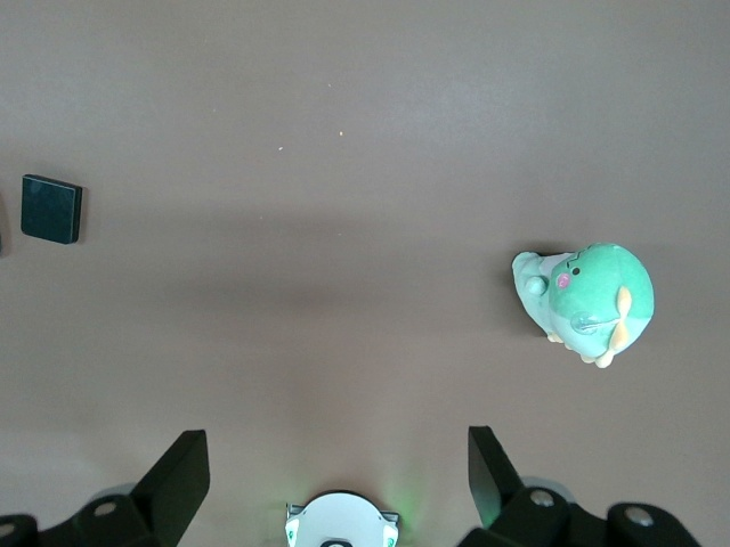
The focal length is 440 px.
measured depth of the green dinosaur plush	44.7cm
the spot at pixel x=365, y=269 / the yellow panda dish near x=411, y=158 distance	no yellow panda dish in this image
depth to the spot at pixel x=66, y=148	59.5cm
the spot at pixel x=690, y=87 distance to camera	54.4cm
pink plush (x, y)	not in the image
